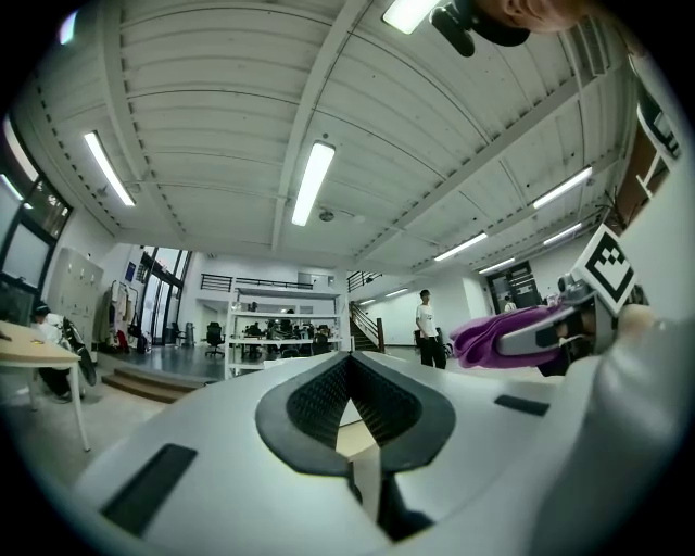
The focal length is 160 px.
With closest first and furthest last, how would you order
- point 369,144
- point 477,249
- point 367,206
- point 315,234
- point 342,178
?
1. point 369,144
2. point 342,178
3. point 367,206
4. point 315,234
5. point 477,249

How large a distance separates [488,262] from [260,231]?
6527mm

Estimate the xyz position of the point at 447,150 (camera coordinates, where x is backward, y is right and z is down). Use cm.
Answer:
(-142.7, 114.7, -140.3)

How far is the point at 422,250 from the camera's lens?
148.94 inches

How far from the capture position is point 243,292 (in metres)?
2.690

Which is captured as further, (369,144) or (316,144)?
(369,144)

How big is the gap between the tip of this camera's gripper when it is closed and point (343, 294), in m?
3.161

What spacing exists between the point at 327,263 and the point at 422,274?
130.63 inches

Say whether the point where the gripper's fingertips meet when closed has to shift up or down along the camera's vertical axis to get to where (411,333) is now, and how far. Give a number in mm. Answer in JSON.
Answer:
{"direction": "down", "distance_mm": 2231}

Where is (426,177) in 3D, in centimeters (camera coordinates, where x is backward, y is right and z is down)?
(-182.9, 102.7, -124.7)

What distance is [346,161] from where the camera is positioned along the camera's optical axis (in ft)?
5.364

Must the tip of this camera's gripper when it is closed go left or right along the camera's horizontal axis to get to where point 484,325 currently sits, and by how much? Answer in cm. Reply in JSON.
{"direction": "right", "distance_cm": 16.1}

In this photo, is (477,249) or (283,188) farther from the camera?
(477,249)

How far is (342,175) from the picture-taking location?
5.961ft

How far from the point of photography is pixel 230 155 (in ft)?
4.358

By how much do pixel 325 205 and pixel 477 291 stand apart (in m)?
5.731

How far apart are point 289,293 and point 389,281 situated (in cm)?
401.9

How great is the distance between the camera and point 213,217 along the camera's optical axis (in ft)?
7.251

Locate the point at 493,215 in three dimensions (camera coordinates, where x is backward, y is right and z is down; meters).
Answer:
(-2.464, 2.853, -1.129)

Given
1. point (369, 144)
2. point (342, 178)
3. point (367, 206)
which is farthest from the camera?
point (367, 206)

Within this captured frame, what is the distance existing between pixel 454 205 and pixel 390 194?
3.886 feet

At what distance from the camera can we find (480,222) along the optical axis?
269.9cm

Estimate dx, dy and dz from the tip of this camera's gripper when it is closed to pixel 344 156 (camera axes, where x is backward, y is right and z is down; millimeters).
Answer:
(-1470, -33, -1337)

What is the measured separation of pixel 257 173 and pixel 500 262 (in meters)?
6.819

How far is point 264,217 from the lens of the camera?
7.921 ft

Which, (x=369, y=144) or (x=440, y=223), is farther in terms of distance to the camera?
(x=440, y=223)

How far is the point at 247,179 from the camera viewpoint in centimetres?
167.4
